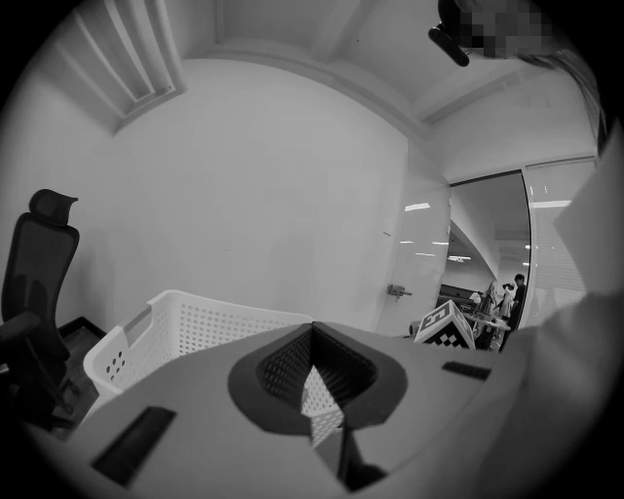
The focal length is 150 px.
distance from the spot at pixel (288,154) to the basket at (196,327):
96.3cm
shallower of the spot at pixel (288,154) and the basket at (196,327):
the basket at (196,327)
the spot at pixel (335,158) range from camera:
92.5cm
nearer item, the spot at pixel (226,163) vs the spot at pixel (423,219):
the spot at pixel (226,163)
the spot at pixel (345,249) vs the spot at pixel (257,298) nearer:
the spot at pixel (257,298)
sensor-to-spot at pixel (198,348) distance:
26.7cm
